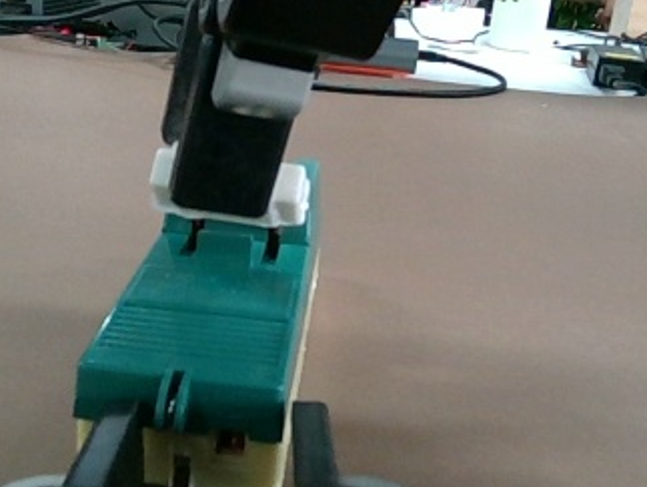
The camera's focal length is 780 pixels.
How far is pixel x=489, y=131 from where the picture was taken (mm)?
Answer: Pixel x=489, y=131 sits about 518 mm away.
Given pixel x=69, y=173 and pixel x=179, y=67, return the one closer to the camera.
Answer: Pixel x=179, y=67, by the look of it.
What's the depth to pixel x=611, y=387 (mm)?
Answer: 229 mm from the camera.
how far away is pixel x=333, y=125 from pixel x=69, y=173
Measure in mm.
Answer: Close to 188 mm.
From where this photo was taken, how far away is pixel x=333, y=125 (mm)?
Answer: Depth: 492 mm.
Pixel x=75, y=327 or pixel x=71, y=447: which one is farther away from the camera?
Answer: Pixel x=75, y=327, it's more distant.
